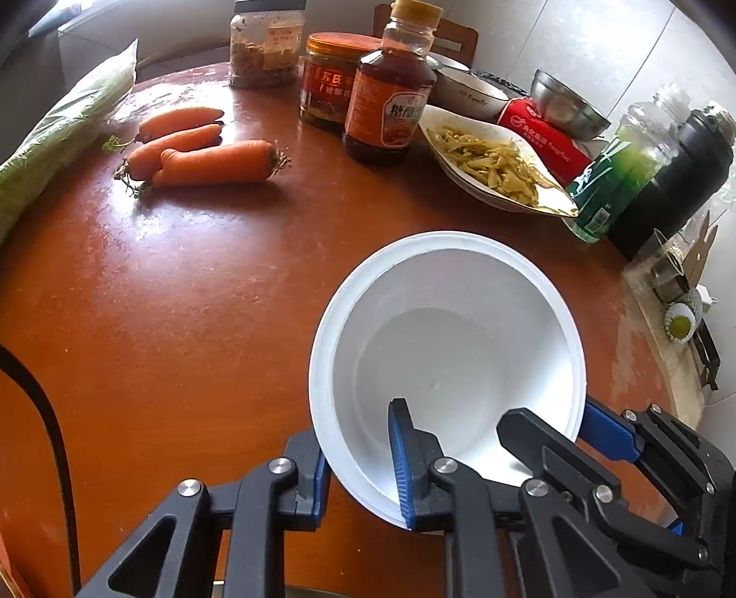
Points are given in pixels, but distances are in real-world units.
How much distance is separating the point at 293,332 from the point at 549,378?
127 mm

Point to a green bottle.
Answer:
[623, 169]

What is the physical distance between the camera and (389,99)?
191 mm

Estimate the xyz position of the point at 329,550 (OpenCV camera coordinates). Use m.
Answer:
(-0.017, 0.114, 0.102)

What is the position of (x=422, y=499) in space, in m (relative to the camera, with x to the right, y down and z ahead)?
(0.015, 0.052, 0.065)

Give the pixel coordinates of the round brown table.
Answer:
[181, 292]

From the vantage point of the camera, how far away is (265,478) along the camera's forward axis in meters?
0.067

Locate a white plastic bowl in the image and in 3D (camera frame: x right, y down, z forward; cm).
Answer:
(446, 341), at (3.7, 1.9, 13.5)

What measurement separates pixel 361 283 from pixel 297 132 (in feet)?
0.771

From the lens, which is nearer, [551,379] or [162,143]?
[551,379]

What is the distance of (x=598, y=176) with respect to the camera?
226 mm

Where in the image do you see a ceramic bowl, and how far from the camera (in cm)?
[471, 95], 31.7 cm

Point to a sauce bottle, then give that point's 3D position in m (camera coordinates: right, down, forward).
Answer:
[392,95], at (0.019, -0.153, 0.188)

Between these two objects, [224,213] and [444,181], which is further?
[444,181]

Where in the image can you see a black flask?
(682, 184)

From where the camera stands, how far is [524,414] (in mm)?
90

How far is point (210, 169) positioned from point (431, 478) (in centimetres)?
22.2

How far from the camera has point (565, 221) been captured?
11.26 inches

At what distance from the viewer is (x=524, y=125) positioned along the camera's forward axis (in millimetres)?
299

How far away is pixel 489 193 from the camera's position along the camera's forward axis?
208mm

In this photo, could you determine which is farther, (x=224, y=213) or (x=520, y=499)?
(x=224, y=213)

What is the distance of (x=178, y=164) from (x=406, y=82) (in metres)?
0.177

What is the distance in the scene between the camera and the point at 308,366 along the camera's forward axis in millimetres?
147
